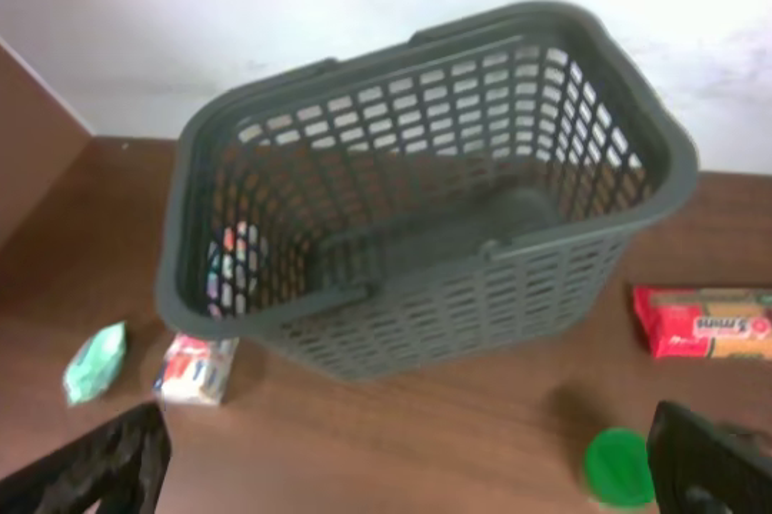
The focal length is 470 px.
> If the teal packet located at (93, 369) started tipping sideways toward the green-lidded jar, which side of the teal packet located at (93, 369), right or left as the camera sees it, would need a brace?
Right.
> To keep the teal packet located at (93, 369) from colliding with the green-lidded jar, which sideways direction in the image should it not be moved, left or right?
Right.
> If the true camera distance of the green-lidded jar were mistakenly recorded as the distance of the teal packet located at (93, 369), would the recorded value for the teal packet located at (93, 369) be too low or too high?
Too low.
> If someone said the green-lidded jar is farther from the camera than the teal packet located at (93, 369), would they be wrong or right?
Wrong.
